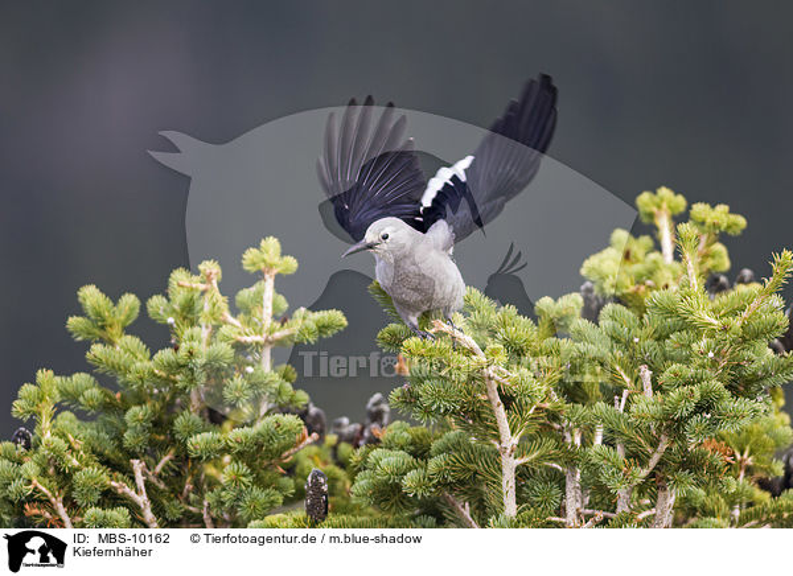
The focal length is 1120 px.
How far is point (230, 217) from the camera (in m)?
1.309
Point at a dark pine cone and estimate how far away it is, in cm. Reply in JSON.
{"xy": [316, 496], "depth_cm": 109.0}
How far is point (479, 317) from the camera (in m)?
1.093
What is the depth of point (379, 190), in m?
1.122
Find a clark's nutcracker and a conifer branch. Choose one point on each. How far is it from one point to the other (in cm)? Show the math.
Clark's nutcracker: pixel (434, 204), depth ≈ 114.4 cm
Conifer branch: pixel (498, 415), depth ≈ 100.4 cm
Offset in the image plane ≈ 20.7 cm
Depth offset = 114.4 − 100.4 = 14.0 cm
Total distance = √(offset in the image plane² + depth offset²) = √(20.7² + 14.0²) = 25.0 cm
